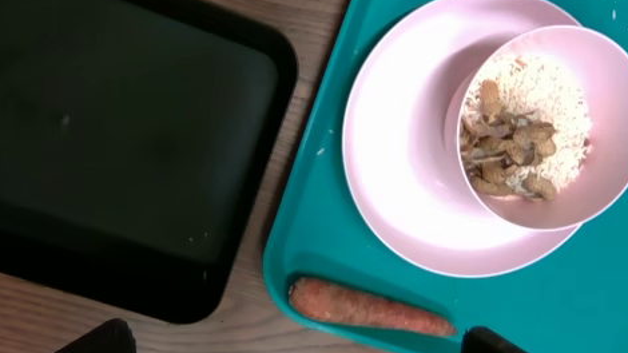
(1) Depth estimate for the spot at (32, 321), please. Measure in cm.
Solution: I'd say 29.1 cm.
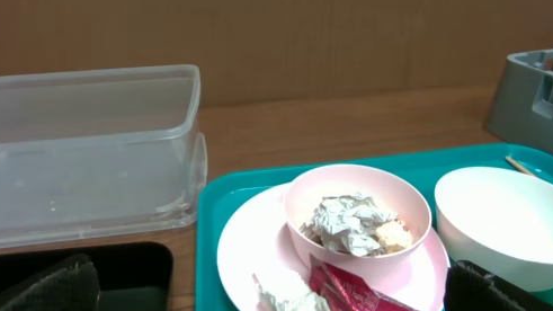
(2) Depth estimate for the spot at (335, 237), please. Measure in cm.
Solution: I'd say 25.1 cm.
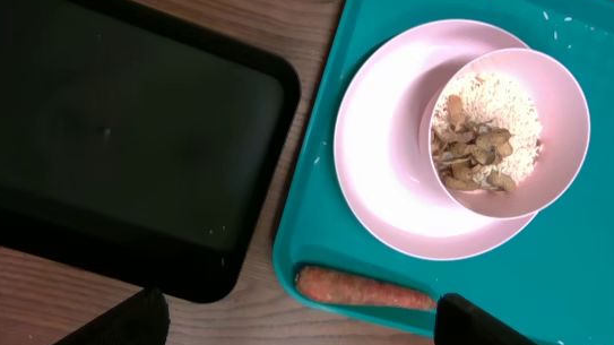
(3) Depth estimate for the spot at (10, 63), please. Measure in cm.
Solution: I'd say 27.3 cm.
